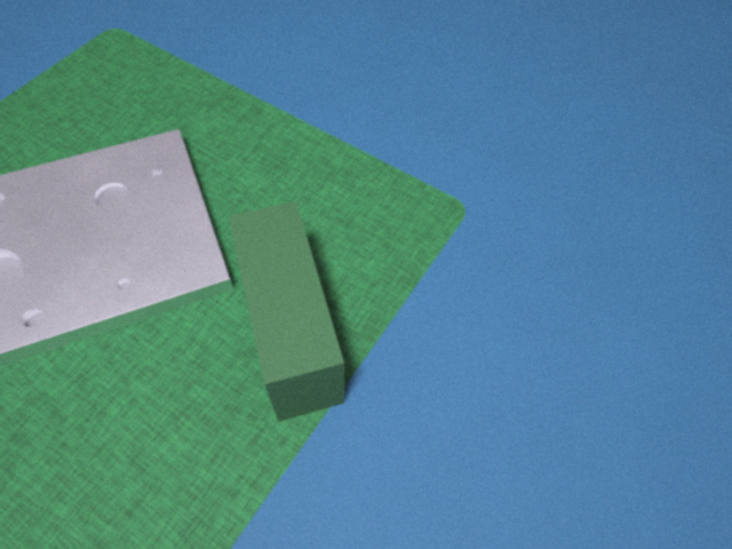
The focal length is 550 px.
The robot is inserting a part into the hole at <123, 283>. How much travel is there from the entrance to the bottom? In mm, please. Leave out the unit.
4
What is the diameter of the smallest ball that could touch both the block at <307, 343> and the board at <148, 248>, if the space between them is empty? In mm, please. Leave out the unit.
9
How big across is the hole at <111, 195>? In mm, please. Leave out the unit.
22
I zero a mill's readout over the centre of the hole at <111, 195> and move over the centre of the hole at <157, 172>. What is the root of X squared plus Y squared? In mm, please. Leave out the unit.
33
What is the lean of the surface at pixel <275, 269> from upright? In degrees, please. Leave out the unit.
90
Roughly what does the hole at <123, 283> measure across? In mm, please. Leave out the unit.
8
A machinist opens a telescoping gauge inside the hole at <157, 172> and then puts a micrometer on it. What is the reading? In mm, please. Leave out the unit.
8
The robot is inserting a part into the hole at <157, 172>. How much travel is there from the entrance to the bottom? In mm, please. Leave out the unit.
5
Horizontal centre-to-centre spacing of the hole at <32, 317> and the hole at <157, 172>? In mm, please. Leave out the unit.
123
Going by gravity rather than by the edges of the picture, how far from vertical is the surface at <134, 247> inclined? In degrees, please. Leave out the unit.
90
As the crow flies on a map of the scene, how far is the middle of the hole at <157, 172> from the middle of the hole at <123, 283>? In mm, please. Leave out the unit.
89
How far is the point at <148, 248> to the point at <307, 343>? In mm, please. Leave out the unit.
145
